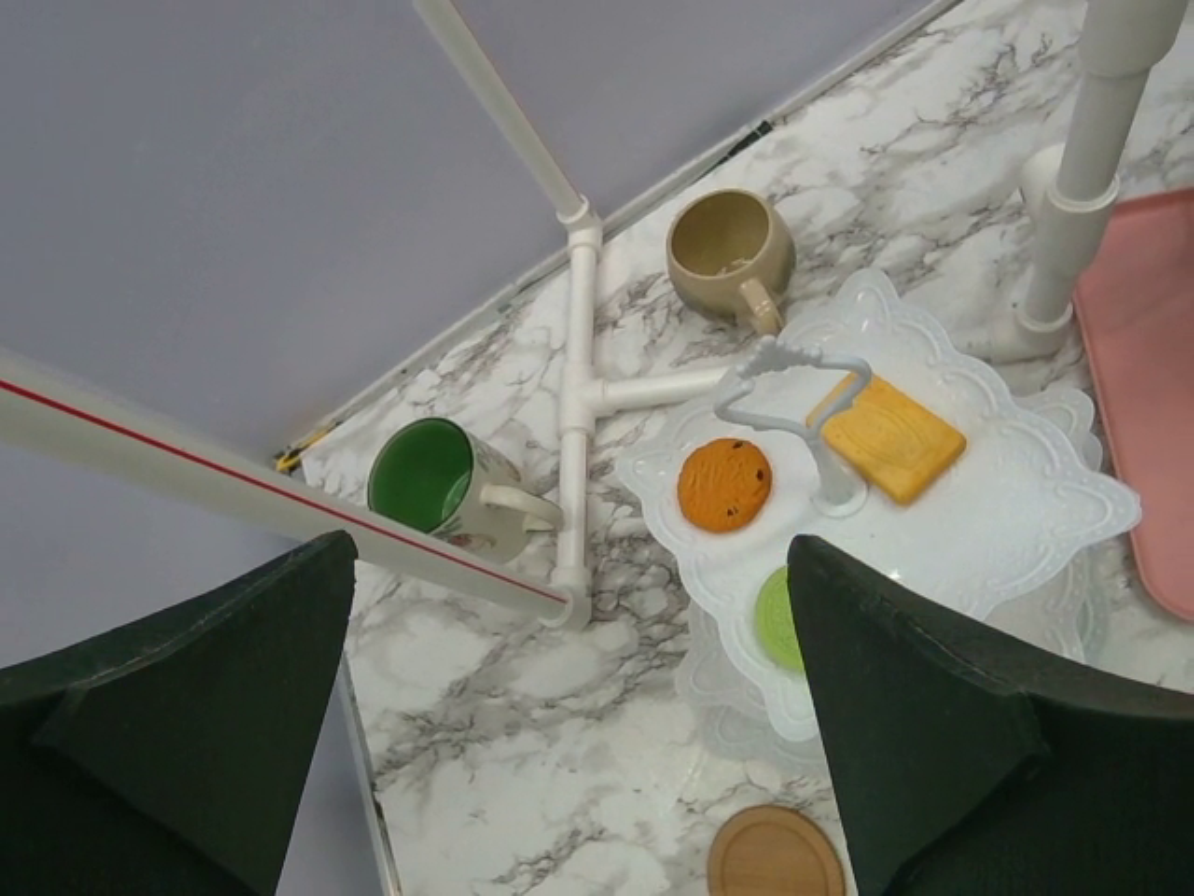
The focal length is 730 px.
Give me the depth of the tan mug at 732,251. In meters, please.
About 0.616 m
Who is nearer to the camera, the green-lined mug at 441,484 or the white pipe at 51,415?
The white pipe
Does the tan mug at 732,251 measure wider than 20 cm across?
No
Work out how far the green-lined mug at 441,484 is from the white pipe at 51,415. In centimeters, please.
About 41.3 cm
